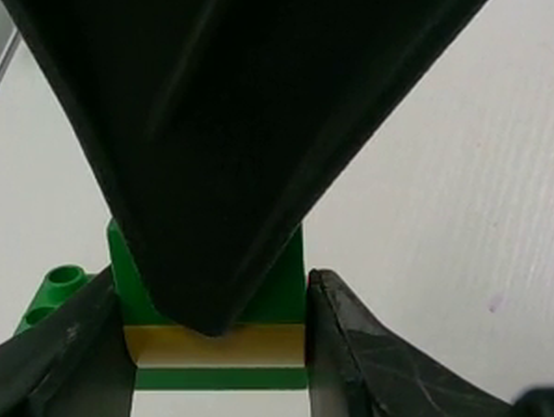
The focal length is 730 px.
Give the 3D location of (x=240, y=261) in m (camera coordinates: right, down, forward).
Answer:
(-0.006, 0.008, 0.111)

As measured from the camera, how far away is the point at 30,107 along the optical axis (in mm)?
544

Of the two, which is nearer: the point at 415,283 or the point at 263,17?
the point at 263,17

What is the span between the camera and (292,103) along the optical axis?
0.305 ft

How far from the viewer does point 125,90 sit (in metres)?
0.10

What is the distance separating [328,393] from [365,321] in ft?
0.04

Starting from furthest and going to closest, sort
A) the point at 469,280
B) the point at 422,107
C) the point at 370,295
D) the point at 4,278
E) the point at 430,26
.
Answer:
1. the point at 4,278
2. the point at 422,107
3. the point at 370,295
4. the point at 469,280
5. the point at 430,26

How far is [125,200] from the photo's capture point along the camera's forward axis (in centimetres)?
10.7

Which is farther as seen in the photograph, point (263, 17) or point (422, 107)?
point (422, 107)

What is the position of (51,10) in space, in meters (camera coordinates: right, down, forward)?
(-0.028, -0.025, 0.089)

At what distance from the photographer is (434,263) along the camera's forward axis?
1.089 feet

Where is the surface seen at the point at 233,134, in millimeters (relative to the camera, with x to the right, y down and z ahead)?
(-6, -10, 98)

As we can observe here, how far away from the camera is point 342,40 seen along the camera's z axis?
0.284 feet

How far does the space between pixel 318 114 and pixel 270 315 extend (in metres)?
0.04

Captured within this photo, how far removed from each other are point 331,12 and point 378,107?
1.3cm

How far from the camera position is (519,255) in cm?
31.3

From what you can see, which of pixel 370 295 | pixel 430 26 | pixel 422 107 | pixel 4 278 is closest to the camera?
pixel 430 26

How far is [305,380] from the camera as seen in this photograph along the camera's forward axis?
0.14 metres

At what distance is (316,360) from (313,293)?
14 millimetres

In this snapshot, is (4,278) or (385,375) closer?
(385,375)

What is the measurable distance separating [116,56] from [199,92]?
0.039ft

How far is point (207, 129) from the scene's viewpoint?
9.8cm

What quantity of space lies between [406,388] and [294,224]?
31 mm
